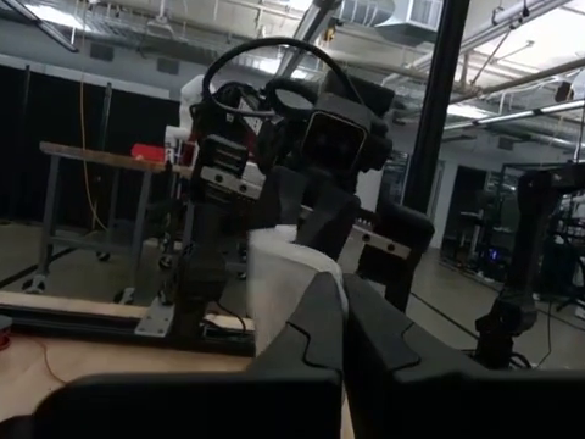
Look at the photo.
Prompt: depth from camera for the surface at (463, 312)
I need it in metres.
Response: 3.59m.

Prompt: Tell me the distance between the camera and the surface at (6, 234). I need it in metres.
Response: 3.75m.

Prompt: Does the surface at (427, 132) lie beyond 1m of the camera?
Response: No.

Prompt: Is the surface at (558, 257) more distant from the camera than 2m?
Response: Yes.

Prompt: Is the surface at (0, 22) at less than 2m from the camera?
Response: No.

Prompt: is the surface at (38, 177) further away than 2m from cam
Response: Yes.

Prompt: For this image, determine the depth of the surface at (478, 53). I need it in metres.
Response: 4.05m.

